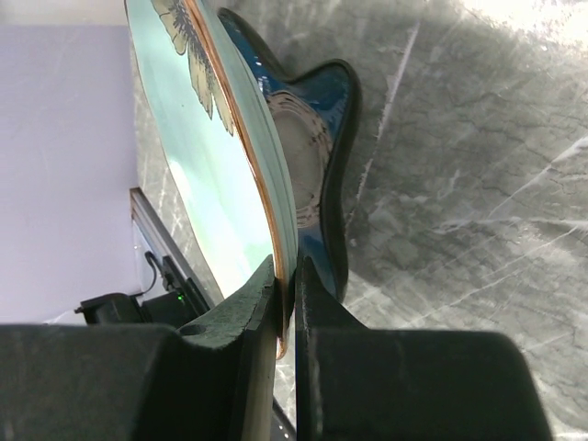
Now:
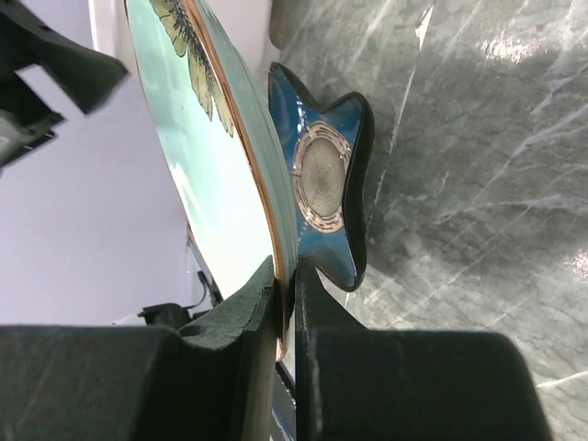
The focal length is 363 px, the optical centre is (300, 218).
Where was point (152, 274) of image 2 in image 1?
[94, 252]
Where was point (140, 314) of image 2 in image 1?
[77, 310]
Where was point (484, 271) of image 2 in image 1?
[501, 297]
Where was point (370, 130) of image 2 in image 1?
[357, 110]
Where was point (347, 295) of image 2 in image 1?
hidden
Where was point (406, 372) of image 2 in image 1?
on the gripper
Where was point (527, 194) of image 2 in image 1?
[572, 212]
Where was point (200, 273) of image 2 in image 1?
[148, 253]
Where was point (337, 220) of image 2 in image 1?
[309, 214]
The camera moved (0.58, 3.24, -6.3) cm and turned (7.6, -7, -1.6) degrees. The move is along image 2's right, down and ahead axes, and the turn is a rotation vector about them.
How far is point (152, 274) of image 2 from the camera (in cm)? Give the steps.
Match in image 1: (94, 252)
Lens distortion: small
Without the rotation = (94, 252) rotated by (-7.6, 7, 1.6) degrees = (144, 293)
Shift in y = 293 - 274 = 19 px
Pixels from centre = 293 - 218 = 75 px
Depth = (focal length * move down - pixels from centre * move ahead) / shift = (363 * 3.24 - 75 * (-6.3)) / 19 = (1176.12 - (-472.5)) / 19 = 1648.62 / 19 = 86.8 cm
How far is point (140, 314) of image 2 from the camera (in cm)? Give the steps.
Match in image 1: (77, 310)
Lens distortion: small
Without the rotation = (77, 310) rotated by (-7.6, 7, 1.6) degrees = (124, 350)
Shift in y = 350 - 314 = 36 px
Pixels from centre = 350 - 218 = 132 px
Depth = (focal length * move down - pixels from centre * move ahead) / shift = (363 * 3.24 - 132 * (-6.3)) / 36 = (1176.12 - (-831.6)) / 36 = 2007.72 / 36 = 55.8 cm
